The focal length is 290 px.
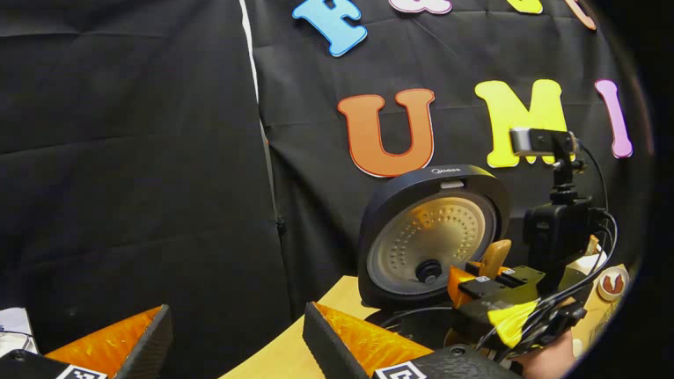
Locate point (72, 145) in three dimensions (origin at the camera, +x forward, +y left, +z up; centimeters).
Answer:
(44.9, 62.8, 12.7)

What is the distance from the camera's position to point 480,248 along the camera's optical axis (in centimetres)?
37.3

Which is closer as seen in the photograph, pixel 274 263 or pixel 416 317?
pixel 416 317

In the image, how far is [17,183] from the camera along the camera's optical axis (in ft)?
1.06

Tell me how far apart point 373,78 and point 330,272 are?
77.0cm

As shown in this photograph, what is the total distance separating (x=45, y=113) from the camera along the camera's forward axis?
0.38 m

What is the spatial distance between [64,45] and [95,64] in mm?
129

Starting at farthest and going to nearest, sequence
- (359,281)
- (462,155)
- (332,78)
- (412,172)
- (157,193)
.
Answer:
(332,78), (462,155), (157,193), (359,281), (412,172)

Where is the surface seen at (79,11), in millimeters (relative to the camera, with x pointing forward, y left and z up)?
(391, 678, 623)

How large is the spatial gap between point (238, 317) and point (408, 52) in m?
1.18

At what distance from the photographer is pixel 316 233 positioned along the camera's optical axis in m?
0.99

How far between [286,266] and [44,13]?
4.359 feet

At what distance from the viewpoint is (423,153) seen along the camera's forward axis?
84.1 centimetres

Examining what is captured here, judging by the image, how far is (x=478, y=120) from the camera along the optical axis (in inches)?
30.05

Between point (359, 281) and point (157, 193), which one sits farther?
point (157, 193)

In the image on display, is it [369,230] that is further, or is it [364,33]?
[364,33]

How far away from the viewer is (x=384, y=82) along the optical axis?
0.85m

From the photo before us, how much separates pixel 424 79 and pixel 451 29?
24.5 cm

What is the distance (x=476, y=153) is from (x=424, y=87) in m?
0.28

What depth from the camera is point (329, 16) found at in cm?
86.3

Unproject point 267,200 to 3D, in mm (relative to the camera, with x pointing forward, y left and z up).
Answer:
(978, 244, -47)

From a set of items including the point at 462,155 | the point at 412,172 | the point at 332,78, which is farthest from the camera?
the point at 332,78

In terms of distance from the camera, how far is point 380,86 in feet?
2.82
